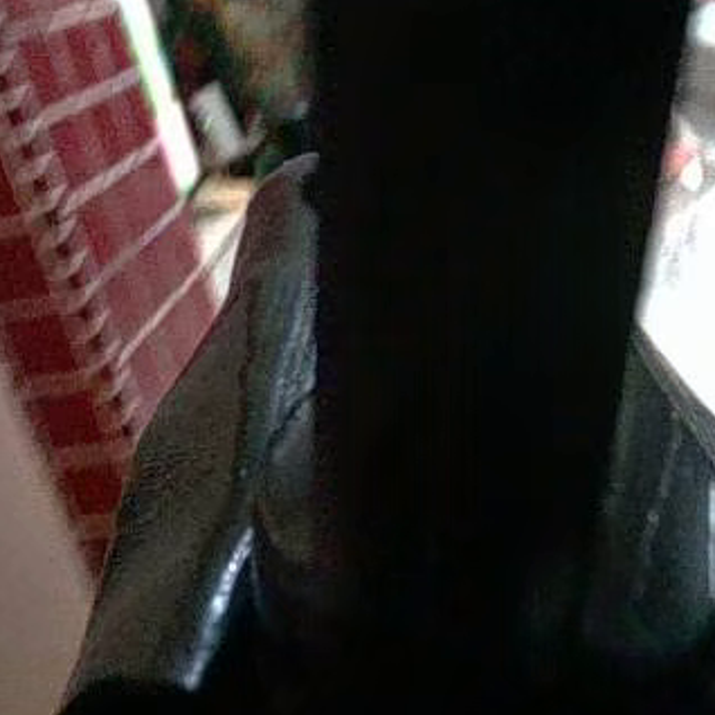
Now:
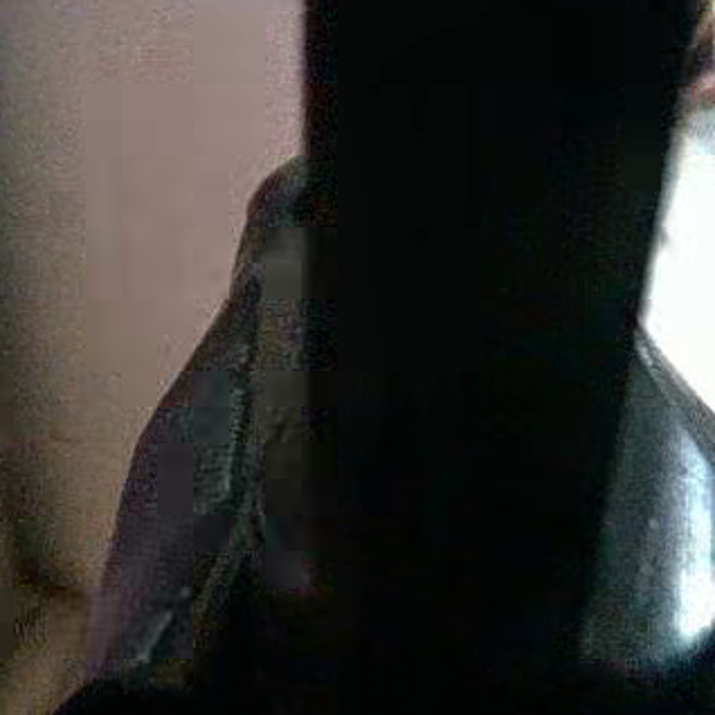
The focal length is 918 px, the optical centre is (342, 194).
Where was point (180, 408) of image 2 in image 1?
on the gripper
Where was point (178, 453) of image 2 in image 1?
on the gripper
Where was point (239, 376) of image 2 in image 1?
on the gripper
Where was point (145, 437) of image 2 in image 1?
on the gripper
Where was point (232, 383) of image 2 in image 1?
on the gripper
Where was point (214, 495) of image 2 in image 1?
on the gripper
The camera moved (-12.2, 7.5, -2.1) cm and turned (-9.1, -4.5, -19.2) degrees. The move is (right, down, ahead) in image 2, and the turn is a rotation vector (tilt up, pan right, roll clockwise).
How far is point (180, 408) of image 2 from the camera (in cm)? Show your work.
Same point in image 1: it moves with the camera, so can't triangulate
Depth by eye ~ 6.7 cm
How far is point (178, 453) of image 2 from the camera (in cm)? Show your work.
Same point in image 1: it moves with the camera, so can't triangulate
Depth by eye ~ 6.3 cm
